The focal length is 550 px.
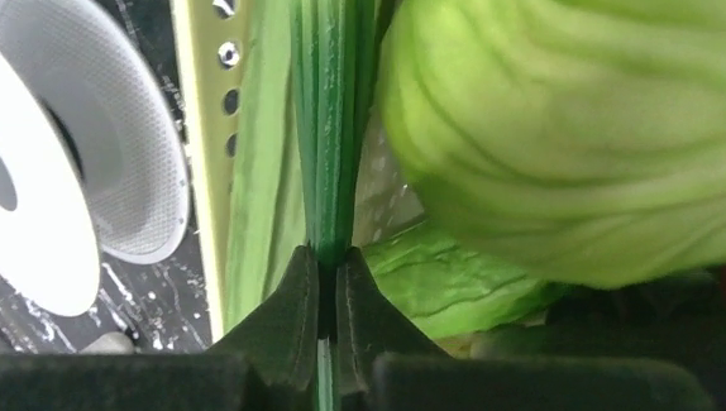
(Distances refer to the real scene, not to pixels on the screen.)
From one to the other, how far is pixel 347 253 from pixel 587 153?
2.38 inches

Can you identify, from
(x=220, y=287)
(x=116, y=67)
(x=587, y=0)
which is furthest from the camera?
(x=116, y=67)

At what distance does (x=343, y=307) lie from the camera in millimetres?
101

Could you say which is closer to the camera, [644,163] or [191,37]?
[644,163]

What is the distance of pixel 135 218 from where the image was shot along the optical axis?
362 mm

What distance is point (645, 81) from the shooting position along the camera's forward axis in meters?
0.088

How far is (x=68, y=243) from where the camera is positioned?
288 millimetres

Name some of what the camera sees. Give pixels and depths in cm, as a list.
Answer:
- long green leaves [325, 106]: 10.9 cm

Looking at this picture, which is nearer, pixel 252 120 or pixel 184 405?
pixel 184 405

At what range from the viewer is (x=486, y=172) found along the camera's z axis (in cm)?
10.7

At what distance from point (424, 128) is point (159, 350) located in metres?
0.399

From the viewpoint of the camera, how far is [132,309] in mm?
437

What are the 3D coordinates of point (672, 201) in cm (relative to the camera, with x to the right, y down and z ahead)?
(5.5, -0.1, 10.0)

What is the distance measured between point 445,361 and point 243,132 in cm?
13.4

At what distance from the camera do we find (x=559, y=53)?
0.090 meters

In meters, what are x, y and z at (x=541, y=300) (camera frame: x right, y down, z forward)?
(0.057, 0.030, 0.180)

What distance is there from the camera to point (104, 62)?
11.96 inches

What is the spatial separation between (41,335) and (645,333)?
0.640 metres
